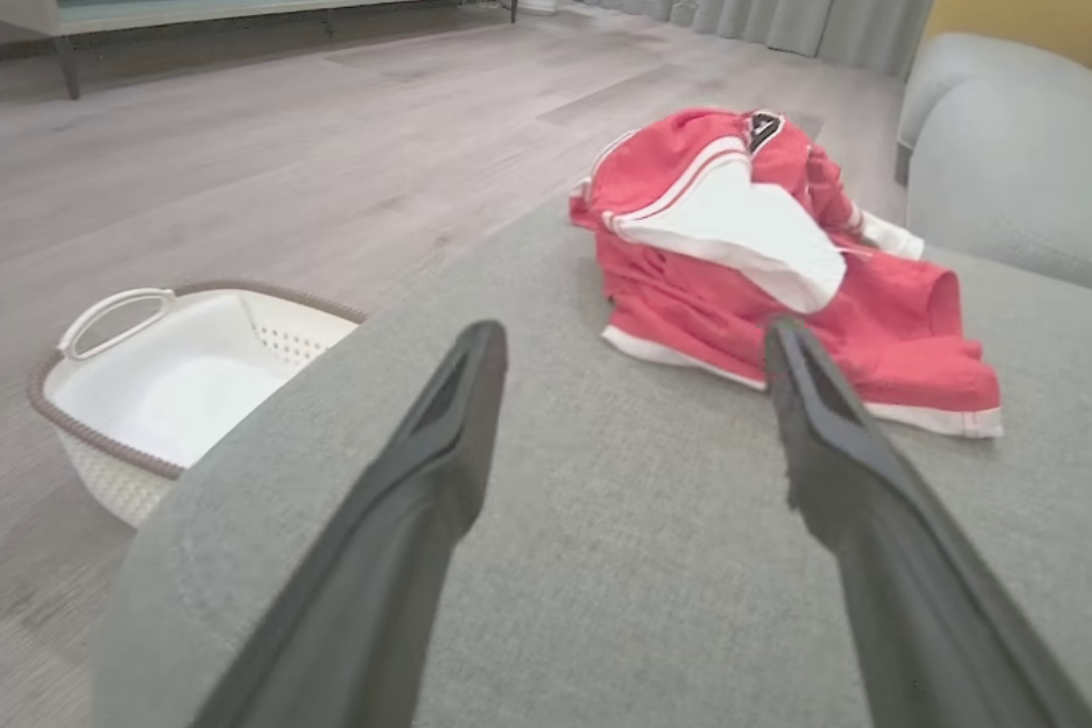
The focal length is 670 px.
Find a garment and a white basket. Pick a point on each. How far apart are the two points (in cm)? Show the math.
Garment: at (717, 213), depth ≈ 31.7 cm
White basket: at (142, 397), depth ≈ 62.2 cm
Offset across the image ≈ 52.7 cm
Depth offset = 62.2 − 31.7 = 30.5 cm
Distance = √(offset across the image² + depth offset²) = √(52.7² + 30.5²) = 60.9 cm
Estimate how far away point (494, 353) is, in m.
0.10
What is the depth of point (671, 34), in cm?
359.7
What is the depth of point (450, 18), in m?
2.99
